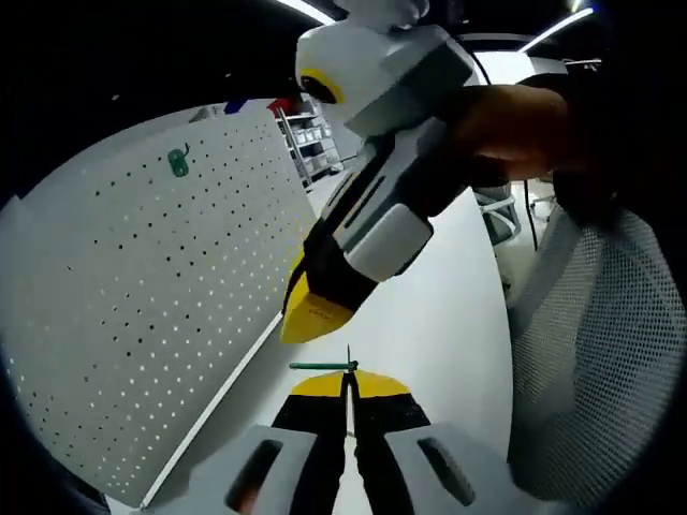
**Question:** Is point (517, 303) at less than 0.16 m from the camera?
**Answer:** No.

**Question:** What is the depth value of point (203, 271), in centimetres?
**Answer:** 27.5 cm.

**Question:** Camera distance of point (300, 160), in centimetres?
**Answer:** 339.9 cm.

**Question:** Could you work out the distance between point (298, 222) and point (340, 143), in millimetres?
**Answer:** 4954 mm.

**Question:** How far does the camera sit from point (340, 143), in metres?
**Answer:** 4.646 m.

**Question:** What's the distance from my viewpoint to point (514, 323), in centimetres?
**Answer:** 21.7 cm.

